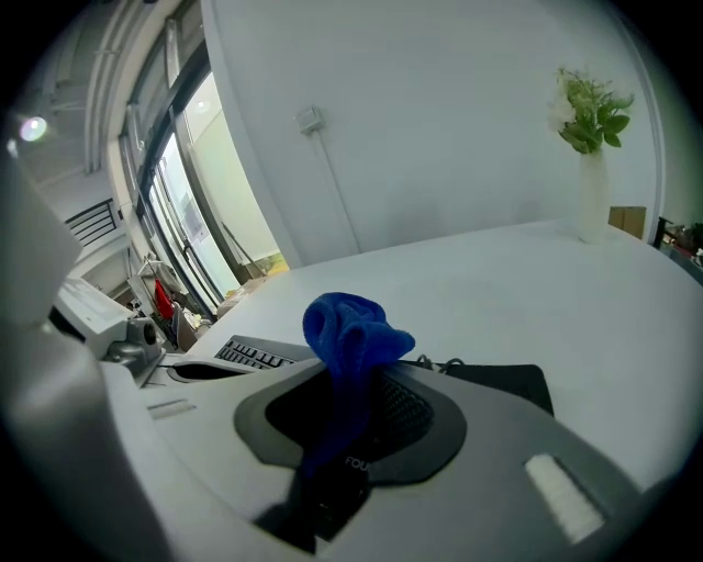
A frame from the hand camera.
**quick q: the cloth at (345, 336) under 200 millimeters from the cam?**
yes

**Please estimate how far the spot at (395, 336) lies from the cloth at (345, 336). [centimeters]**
Best guess: 3.1 centimeters.

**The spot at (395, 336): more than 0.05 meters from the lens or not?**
yes

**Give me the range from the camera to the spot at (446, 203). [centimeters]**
It's about 48.8 centimeters away.

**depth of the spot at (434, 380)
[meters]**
Close to 0.068 meters.

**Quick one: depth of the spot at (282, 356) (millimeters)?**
190 millimeters, roughly.

